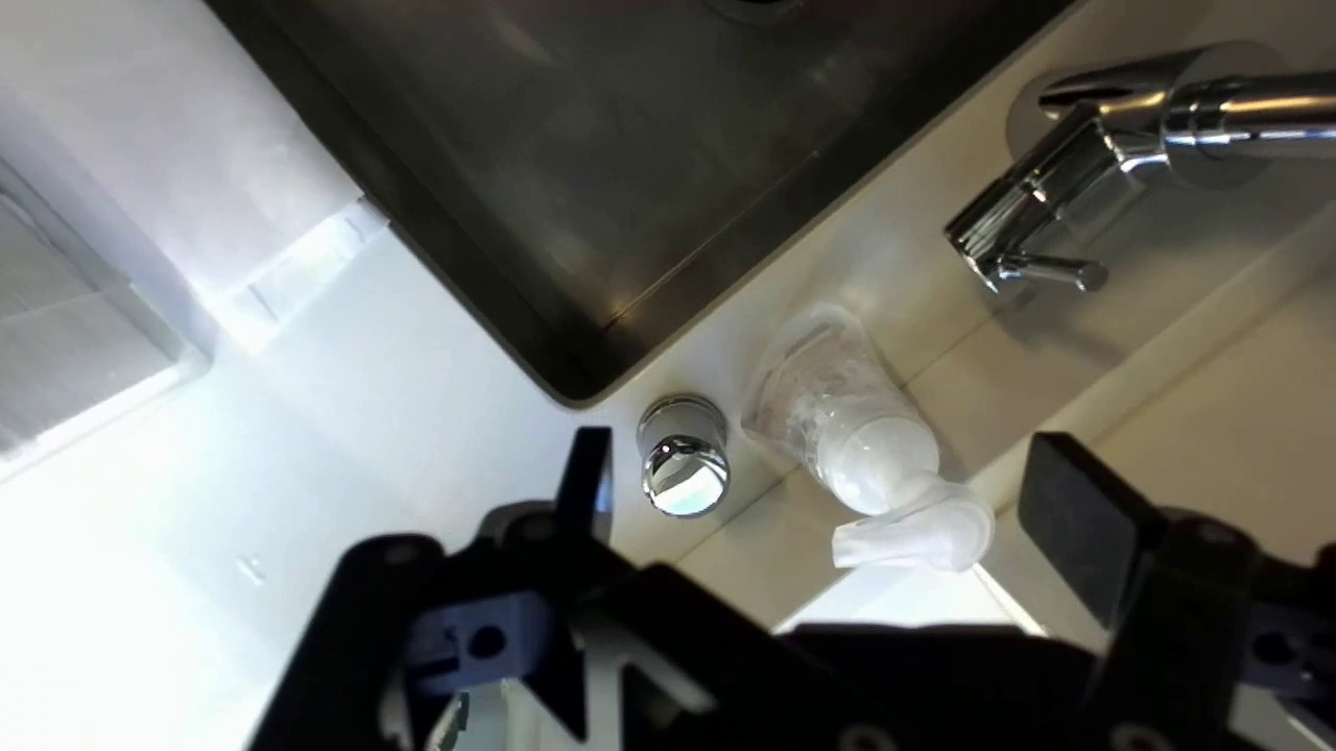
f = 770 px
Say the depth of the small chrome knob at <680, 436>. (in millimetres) around 347mm
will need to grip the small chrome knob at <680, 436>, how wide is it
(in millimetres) around 36mm
